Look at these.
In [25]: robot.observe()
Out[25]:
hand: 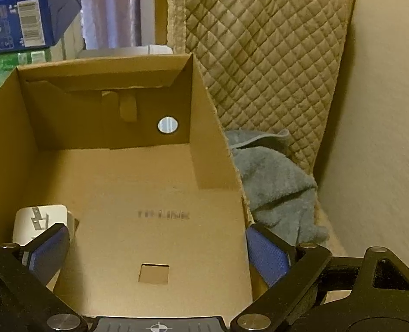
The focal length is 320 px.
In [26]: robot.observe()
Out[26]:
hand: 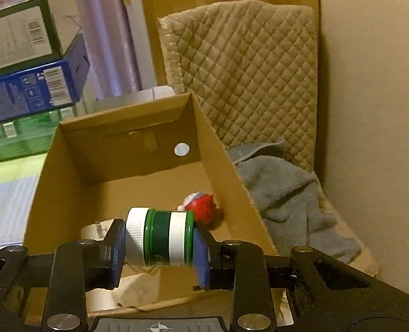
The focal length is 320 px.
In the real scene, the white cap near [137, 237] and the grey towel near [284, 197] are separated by 0.696m, point to point.
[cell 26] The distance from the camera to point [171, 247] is 0.128m.
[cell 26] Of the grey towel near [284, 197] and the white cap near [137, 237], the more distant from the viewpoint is the grey towel.
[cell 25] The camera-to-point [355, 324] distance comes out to 0.057m.
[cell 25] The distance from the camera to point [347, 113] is 0.817m.
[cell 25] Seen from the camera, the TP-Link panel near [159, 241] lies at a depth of 0.137m.
